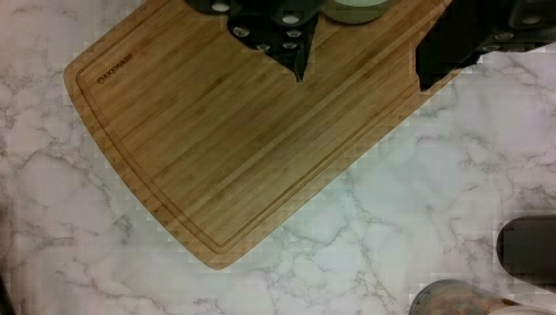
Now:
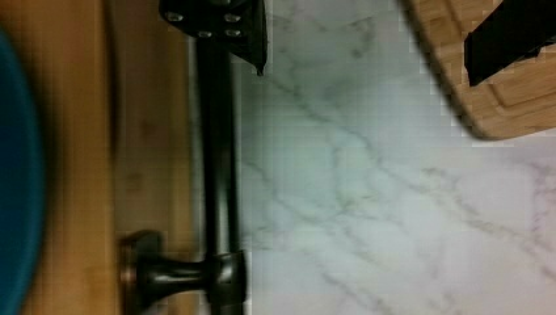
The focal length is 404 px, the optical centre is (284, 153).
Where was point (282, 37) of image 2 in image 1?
[69, 252]
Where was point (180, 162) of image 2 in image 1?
out of view
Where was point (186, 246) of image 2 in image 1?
out of view
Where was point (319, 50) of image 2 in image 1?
[97, 251]
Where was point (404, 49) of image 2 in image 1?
[152, 227]
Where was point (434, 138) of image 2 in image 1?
[193, 278]
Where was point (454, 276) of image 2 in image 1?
out of view
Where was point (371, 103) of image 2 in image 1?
[144, 272]
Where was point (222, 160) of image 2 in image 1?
out of view
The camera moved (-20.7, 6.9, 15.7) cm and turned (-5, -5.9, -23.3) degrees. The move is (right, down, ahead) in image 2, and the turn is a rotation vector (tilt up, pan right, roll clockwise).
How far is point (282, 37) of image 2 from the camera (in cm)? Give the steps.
Same point in image 1: (69, 252)
Lens distortion: small
Corrected for the turn = (69, 252) rotated by (5, 5.9, 23.3) degrees = (107, 133)
Parallax in x = 107 - 282 = -175 px
Pixels from centre = 107 - 284 = -177 px
Depth = (focal length × move right - pixels from centre × move ahead) / parallax = (404 × (-20.7) - (-177) × 15.7) / (-175) = (-8362.8 - (-2778.9)) / (-175) = -5583.9 / (-175) = 31.9 cm
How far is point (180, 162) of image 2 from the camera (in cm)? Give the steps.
Same point in image 1: out of view, so can't triangulate
Depth by eye ≈ 30.4 cm
